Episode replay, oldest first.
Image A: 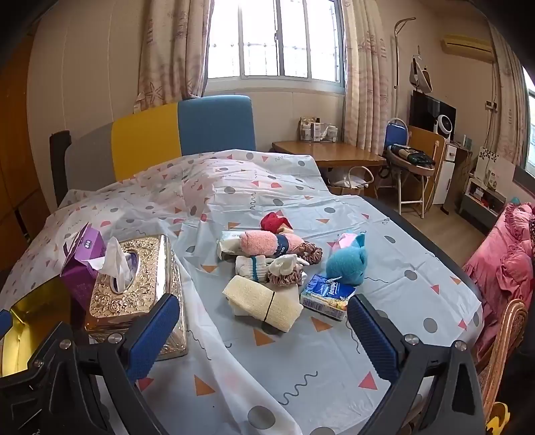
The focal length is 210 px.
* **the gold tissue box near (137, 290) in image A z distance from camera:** 20.4 centimeters
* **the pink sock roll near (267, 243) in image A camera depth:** 34.7 centimeters
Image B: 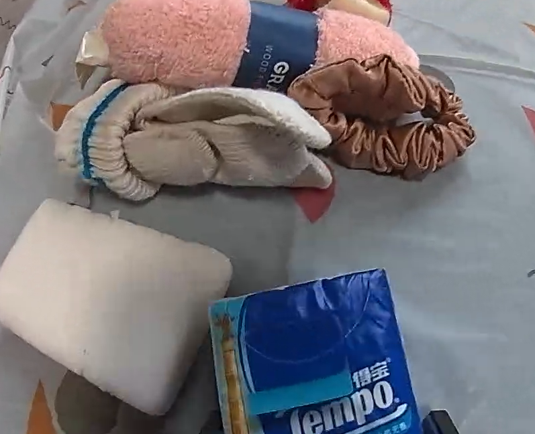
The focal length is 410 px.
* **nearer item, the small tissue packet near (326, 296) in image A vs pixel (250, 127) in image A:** the small tissue packet near (326, 296) in image A
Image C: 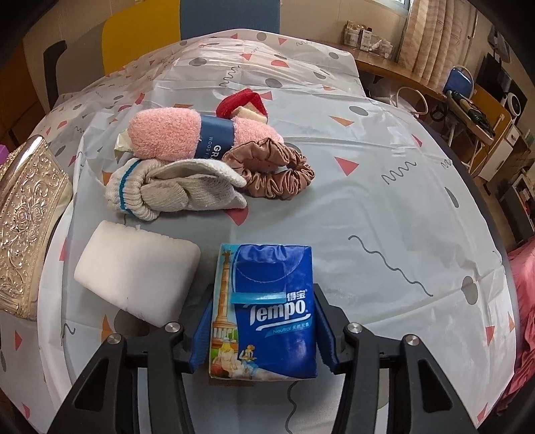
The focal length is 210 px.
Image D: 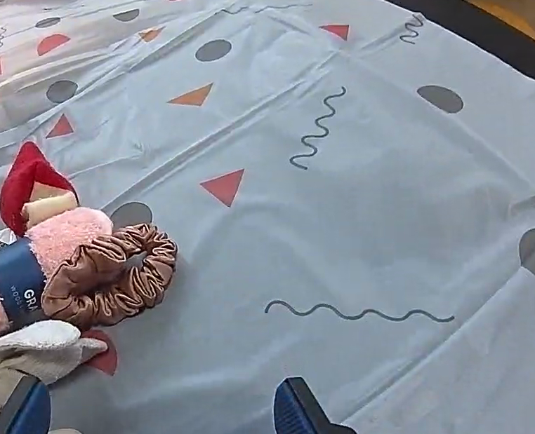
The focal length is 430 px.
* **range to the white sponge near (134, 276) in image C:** 11.1 centimeters
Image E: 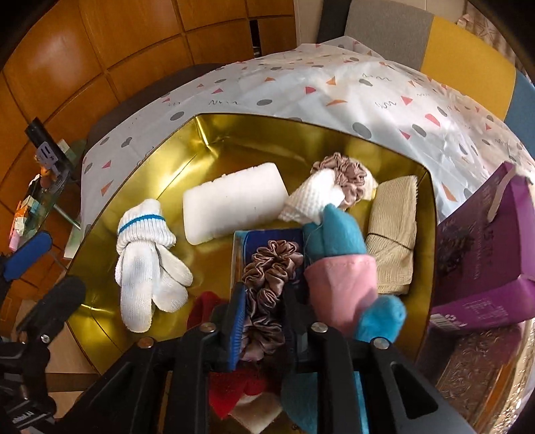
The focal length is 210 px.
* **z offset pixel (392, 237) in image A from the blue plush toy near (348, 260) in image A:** 13.5 centimeters
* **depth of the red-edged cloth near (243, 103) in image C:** 17.8 centimeters
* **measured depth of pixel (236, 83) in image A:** 107.5 centimeters
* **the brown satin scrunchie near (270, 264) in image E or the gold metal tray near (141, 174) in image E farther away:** the gold metal tray
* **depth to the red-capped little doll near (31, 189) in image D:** 24.0 centimeters
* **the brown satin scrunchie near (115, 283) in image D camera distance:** 20.9 centimeters
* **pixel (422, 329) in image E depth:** 8.7 centimeters
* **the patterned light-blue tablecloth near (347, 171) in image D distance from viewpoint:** 24.5 centimeters
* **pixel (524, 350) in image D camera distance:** 16.6 centimeters
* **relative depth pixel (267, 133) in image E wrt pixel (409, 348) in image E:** 13.3 centimeters
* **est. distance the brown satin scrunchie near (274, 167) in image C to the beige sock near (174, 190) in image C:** 7.5 centimeters
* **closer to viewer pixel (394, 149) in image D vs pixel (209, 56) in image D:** pixel (394, 149) in image D
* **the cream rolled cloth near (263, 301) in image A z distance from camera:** 26.8 centimeters
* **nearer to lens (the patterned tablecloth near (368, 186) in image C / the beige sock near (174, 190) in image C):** the beige sock
